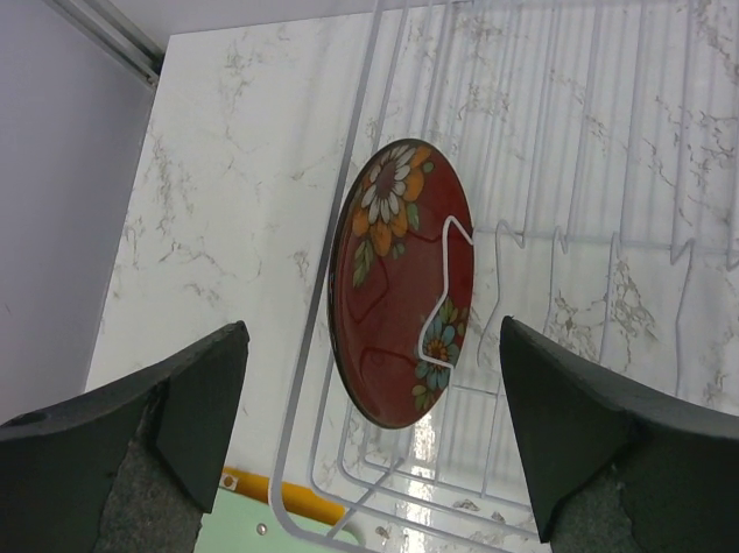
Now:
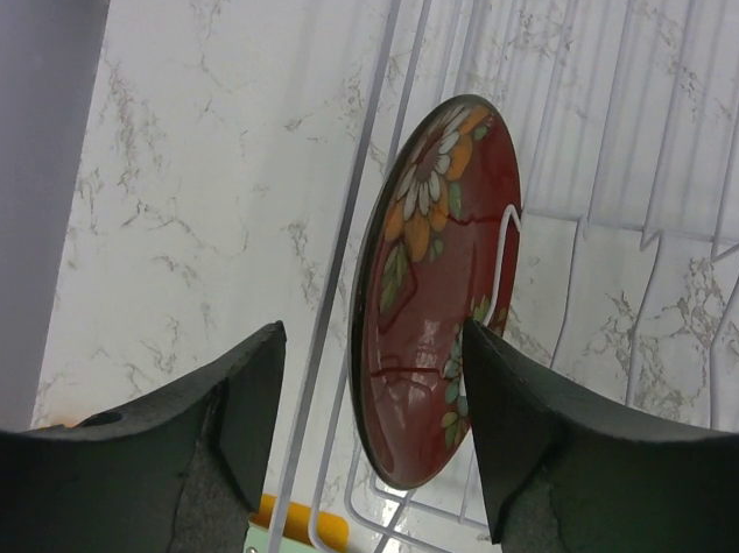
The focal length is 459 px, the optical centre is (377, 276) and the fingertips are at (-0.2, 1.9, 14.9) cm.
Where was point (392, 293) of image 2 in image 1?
[362, 275]
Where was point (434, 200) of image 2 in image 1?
[394, 213]
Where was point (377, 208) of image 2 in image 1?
[343, 209]
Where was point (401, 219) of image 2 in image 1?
[366, 222]
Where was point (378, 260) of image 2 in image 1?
[346, 249]
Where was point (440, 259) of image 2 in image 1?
[402, 258]
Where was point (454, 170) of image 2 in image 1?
[409, 193]
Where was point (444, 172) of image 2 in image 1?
[401, 194]
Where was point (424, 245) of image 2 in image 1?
[388, 245]
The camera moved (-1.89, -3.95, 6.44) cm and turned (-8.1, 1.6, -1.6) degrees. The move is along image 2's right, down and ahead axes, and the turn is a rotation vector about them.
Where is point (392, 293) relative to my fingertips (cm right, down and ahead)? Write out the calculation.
Match in image 1: (362, 275)
Lens distortion: small
Without the rotation = (362, 275) rotated by (8.1, -1.6, 1.6) degrees = (350, 209)
Disparity in y = 209 - 293 = -84 px
Pixels from centre = 209 - 276 = -67 px
Depth = (focal length * move down - pixels from centre * move ahead) / disparity = (459 * (-3.95) - (-67) * 6.44) / (-84) = (-1813.05 - (-431.48)) / (-84) = -1381.57 / (-84) = 16.4 cm
Right of the camera = (x - centre x) * depth / focal length = (392 - 377) * 16.4 / 459 = 0.5 cm
Down from the camera = (y - centre y) * depth / focal length = (293 - 276) * 16.4 / 459 = 0.6 cm
From the fingertips = (right, down, depth) - fingertips = (0.5, 0.6, 16.4) - (-0.2, 1.9, 14.9) = (0.7, -1.3, 1.5) cm
Between the fingers? no
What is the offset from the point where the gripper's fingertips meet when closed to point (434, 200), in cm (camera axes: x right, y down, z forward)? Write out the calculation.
Match in image 1: (394, 213)
Lens distortion: small
Without the rotation = (394, 213) rotated by (8.1, -1.6, 1.6) degrees = (384, 146)
Disparity in y = 146 - 200 = -54 px
Pixels from centre = 146 - 276 = -130 px
Depth = (focal length * move down - pixels from centre * move ahead) / disparity = (459 * (-3.95) - (-130) * 6.44) / (-54) = (-1813.05 - (-837.2)) / (-54) = -975.85 / (-54) = 18.1 cm
Right of the camera = (x - centre x) * depth / focal length = (434 - 377) * 18.1 / 459 = 2.2 cm
Down from the camera = (y - centre y) * depth / focal length = (200 - 276) * 18.1 / 459 = -3.0 cm
From the fingertips = (right, down, depth) - fingertips = (2.2, -3.0, 18.1) - (-0.2, 1.9, 14.9) = (2.4, -4.9, 3.2) cm
Between the fingers? no
